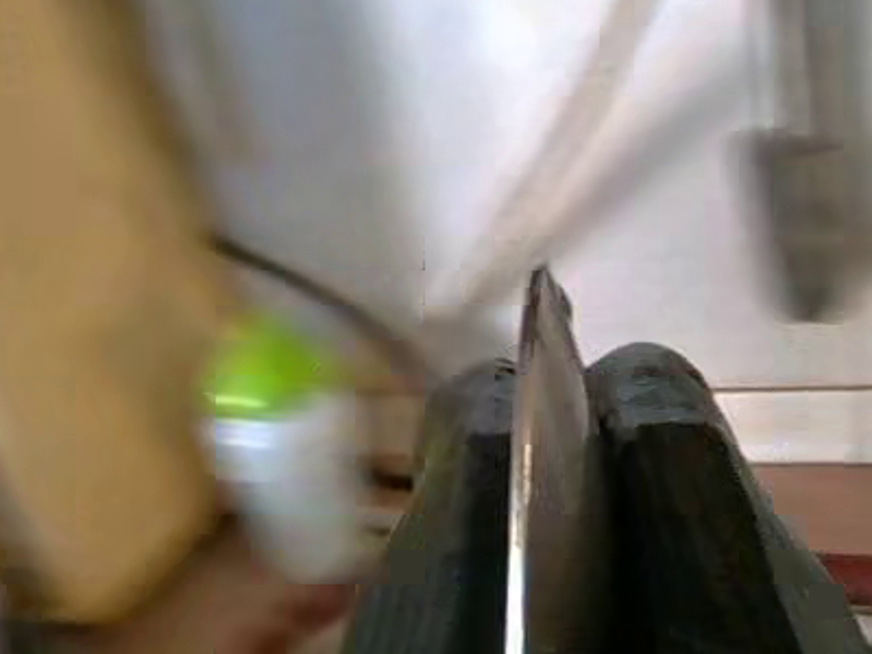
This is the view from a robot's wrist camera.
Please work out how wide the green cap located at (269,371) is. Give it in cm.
About 5 centimetres, judging by the image.

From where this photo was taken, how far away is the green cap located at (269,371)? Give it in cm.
It's 34 centimetres away.

